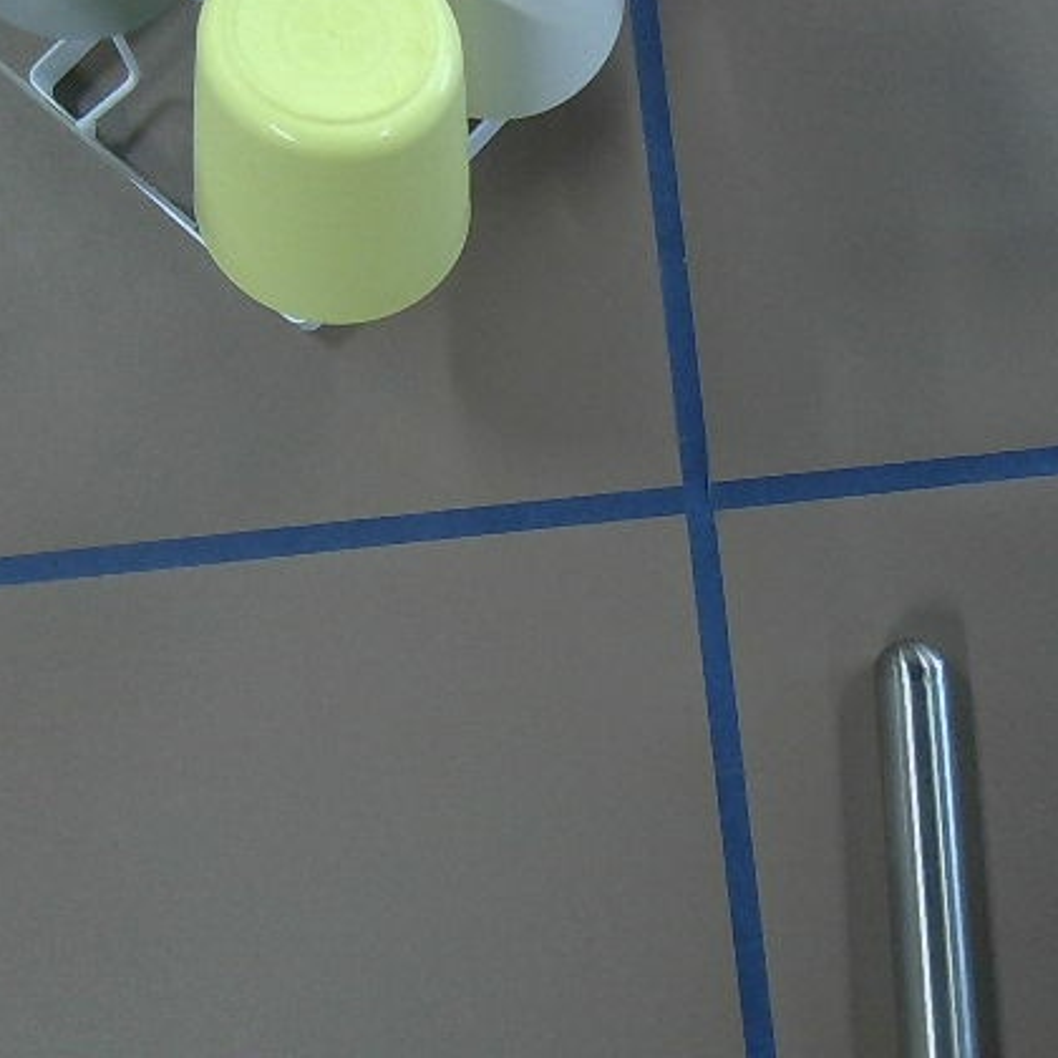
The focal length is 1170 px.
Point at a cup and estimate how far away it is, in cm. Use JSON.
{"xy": [333, 177], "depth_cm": 26.1}
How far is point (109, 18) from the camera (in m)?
0.335
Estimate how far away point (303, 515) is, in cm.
40.2
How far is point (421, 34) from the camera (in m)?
0.260
